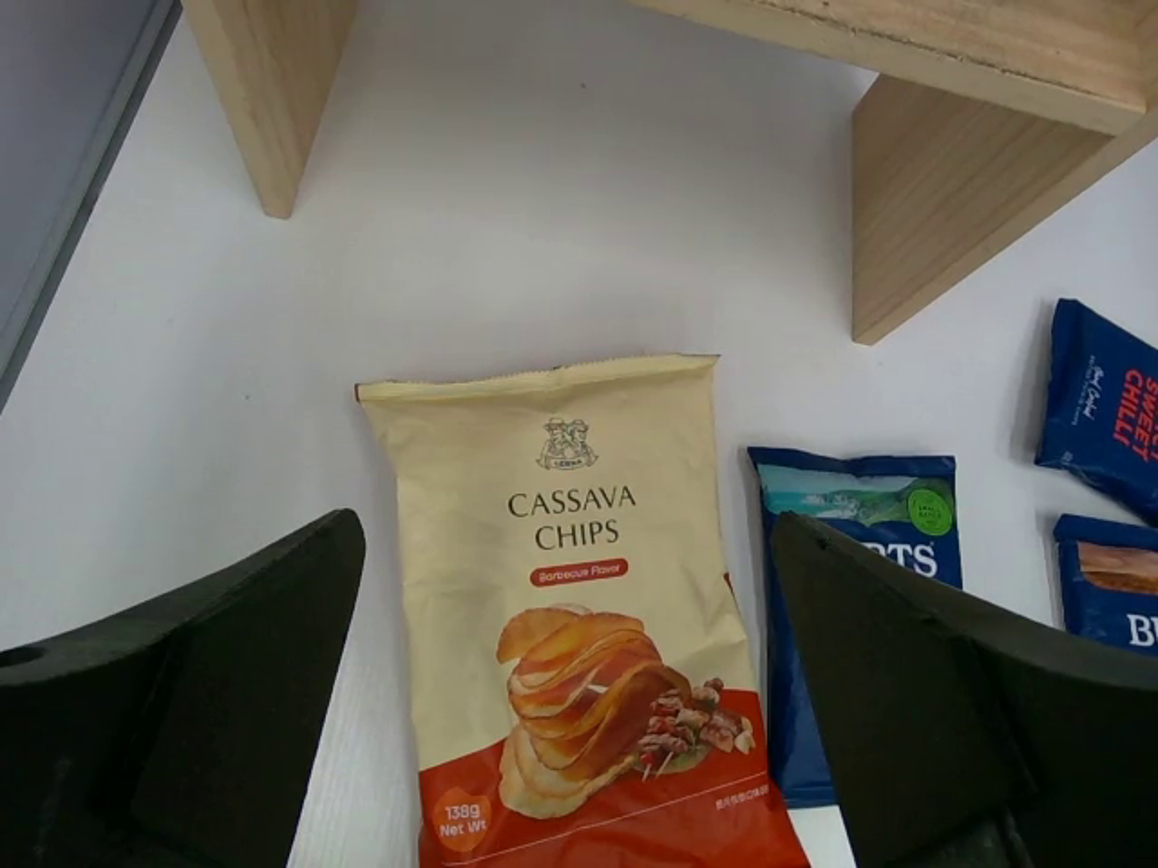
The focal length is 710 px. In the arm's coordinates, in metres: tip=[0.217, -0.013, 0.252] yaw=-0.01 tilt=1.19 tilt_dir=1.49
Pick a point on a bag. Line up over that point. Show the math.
Bag: at (585, 704)
Where the gripper would land: (502, 609)
Error right in the picture ≈ 0.043 m
Error up in the picture ≈ -0.042 m
Picture right, in the arm's axes = (cos(yaw), sin(yaw)) = (cos(-0.01), sin(-0.01)) = (1.000, -0.010)
Picture up, in the arm's axes = (-sin(yaw), cos(yaw)) = (0.010, 1.000)
Move = error right * picture right + error up * picture up = 0.043 * (1.000, -0.010) + (-0.042) * (0.010, 1.000) = (0.043, -0.042) m
Goal = tip + move = (0.217, -0.013) + (0.043, -0.042) = (0.260, -0.055) m
Distance to move = sqrt(0.043^2 + (-0.042)^2) = 0.060 m
Lined up before moving (within 0.02 m)? 0.060 >= 0.02, so no
